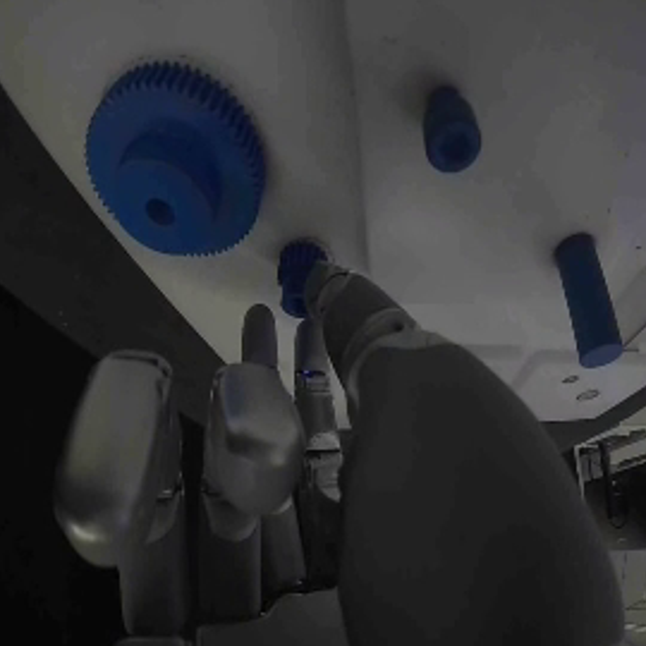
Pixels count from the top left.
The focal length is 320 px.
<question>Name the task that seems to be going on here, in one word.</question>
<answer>Assembly</answer>
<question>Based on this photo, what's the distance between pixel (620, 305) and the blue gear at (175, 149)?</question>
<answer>about 21.3cm</answer>
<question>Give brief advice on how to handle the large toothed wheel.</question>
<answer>Hold it by the hub, avoiding the teeth</answer>
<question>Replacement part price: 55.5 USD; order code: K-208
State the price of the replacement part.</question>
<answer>55.5 USD</answer>
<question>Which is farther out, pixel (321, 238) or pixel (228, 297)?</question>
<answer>pixel (228, 297)</answer>
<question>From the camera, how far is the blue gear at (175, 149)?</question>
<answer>about 8.6cm</answer>
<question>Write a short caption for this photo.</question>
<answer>Robot hand among blue gears and pegs</answer>
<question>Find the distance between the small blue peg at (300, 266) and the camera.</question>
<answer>about 13.0cm</answer>
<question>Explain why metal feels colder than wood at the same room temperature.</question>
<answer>Metal conducts heat away from your skin faster than wood does.</answer>
